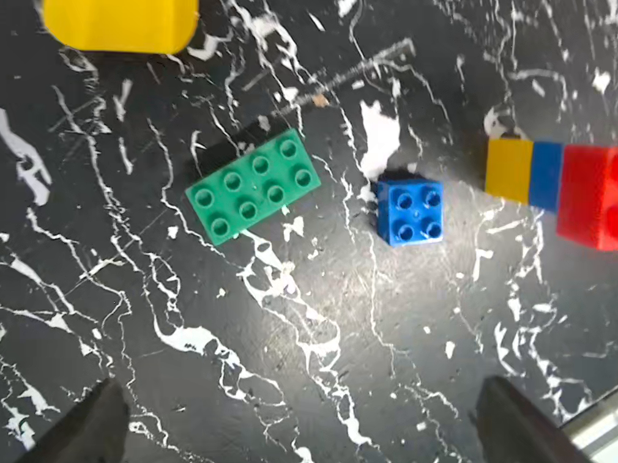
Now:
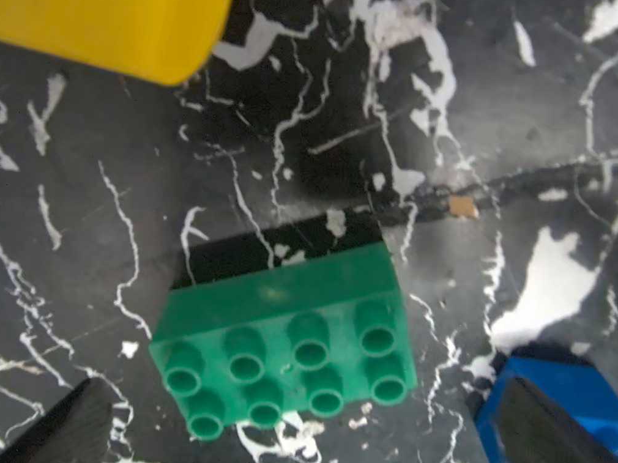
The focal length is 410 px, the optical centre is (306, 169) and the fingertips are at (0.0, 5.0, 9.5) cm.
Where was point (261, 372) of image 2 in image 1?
[242, 184]
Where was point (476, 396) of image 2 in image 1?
[372, 215]
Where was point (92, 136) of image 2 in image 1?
[143, 107]
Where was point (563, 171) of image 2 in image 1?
[357, 72]
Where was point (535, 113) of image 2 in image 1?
[334, 49]
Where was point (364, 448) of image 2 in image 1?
[323, 276]
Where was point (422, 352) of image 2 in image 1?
[330, 189]
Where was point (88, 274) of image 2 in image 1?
[147, 185]
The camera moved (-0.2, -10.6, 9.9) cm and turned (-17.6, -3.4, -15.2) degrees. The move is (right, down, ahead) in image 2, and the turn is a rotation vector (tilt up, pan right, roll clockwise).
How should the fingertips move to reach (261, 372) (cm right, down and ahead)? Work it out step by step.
Match in image 1: (242, 184)
Lens distortion: small
Corrected for the turn = (242, 184) rotated by (17.6, 3.4, 15.2) degrees = (280, 42)
Parallax in y = 42 - 372 = -330 px
Pixels from centre = 42 - 169 = -127 px
Depth = (focal length × move down - pixels from centre × move ahead) / parallax = (410 × (-10.6) - (-127) × 9.9) / (-330) = (-4346 - (-1257.3)) / (-330) = -3088.7 / (-330) = 9.4 cm
Right of the camera ≈ -1.0 cm
Down from the camera ≈ 4.3 cm
Offset = (right, down, depth) - fingertips = (-1.0, 4.3, 9.4) - (0.0, 5.0, 9.5) = (-1.0, -0.7, -0.1) cm
Between the fingers? yes
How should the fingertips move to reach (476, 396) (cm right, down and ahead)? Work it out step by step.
Match in image 1: (372, 215)
Lens distortion: small
Corrected for the turn = (372, 215) rotated by (17.6, 3.4, 15.2) degrees = (400, 109)
Parallax in y = 109 - 396 = -287 px
Pixels from centre = 109 - 169 = -60 px
Depth = (focal length × move down - pixels from centre × move ahead) / parallax = (410 × (-10.6) - (-60) × 9.9) / (-287) = (-4346 - (-594)) / (-287) = -3752 / (-287) = 13.1 cm
Right of the camera ≈ 5.5 cm
Down from the camera ≈ 6.8 cm
Offset = (right, down, depth) - fingertips = (5.5, 6.8, 13.1) - (0.0, 5.0, 9.5) = (5.5, 1.8, 3.6) cm
Between the fingers? no
